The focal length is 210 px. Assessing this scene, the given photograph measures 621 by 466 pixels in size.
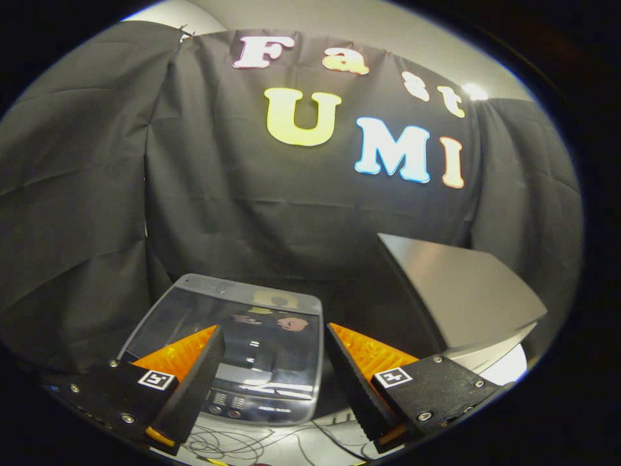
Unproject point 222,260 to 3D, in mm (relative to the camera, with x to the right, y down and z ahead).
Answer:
(-376, 135, 846)

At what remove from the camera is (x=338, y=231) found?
93.1cm

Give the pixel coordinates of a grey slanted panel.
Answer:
[460, 290]

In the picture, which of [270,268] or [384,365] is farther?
[270,268]

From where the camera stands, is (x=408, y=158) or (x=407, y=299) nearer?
(x=407, y=299)

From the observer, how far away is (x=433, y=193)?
0.910m

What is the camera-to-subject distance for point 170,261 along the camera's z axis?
2.483 feet

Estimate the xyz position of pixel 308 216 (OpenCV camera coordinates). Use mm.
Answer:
(-6, -80, 894)

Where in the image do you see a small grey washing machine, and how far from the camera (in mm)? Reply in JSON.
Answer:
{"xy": [230, 323], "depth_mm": 375}

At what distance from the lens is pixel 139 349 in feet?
0.753

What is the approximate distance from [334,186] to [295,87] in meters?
0.553

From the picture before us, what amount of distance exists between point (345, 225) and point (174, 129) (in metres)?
0.847

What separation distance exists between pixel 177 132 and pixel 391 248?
2.703 feet

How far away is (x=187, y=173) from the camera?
686mm

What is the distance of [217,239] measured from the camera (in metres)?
0.818

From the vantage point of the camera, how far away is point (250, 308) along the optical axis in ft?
1.359

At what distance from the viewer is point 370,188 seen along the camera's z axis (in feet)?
2.939

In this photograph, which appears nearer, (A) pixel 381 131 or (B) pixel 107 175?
(B) pixel 107 175

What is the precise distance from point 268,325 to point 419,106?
124.5cm
